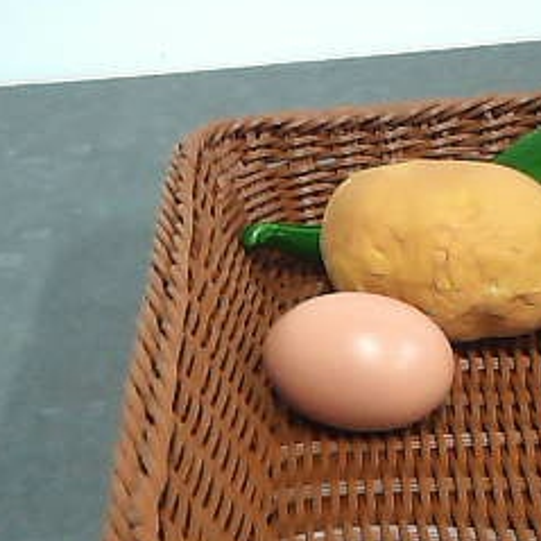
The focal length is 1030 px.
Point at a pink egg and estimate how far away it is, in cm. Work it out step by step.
Pixel: (363, 363)
Edges: (265, 361), (456, 361)
Apparent size = 456 - 265 = 191 px
True size ≈ 5.9 cm
Depth = focal length * true size / apparent size = 1030 * 5.9 / 191 = 31.8 cm
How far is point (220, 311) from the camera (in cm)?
34.2
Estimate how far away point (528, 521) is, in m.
0.292
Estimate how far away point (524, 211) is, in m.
0.338
